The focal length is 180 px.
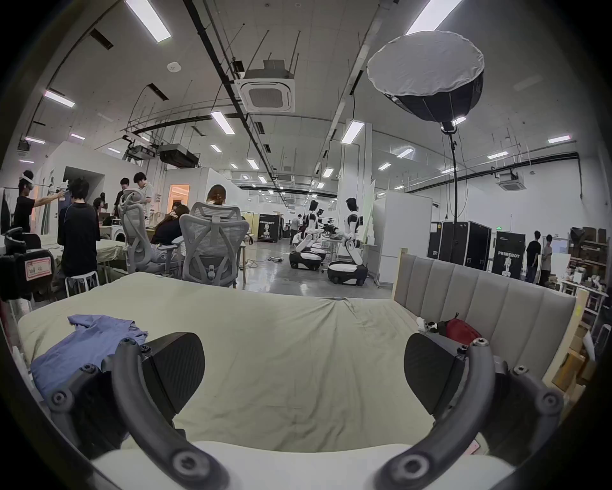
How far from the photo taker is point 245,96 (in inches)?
95.19

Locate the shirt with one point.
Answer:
(83, 345)

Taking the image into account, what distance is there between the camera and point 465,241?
9.255 ft

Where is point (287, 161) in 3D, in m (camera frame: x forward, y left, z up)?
(7.660, 0.819, 3.800)

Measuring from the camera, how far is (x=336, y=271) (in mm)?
3022

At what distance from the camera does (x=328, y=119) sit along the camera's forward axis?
210.84 inches

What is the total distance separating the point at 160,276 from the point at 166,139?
7.364m

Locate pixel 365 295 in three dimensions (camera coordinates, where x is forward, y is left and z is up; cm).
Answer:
(258.2, -90.3, -75.5)

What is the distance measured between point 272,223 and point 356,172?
375.2cm

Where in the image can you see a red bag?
[461,330]

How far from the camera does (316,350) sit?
1.960 ft

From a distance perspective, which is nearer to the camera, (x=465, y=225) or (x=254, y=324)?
(x=254, y=324)

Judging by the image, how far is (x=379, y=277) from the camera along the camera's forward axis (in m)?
3.120

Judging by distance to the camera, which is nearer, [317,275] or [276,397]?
[276,397]

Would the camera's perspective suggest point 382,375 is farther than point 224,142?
No

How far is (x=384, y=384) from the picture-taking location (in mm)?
415

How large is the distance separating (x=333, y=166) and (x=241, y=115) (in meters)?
4.355

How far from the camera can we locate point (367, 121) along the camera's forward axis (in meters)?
5.167

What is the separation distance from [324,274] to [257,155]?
5825 mm
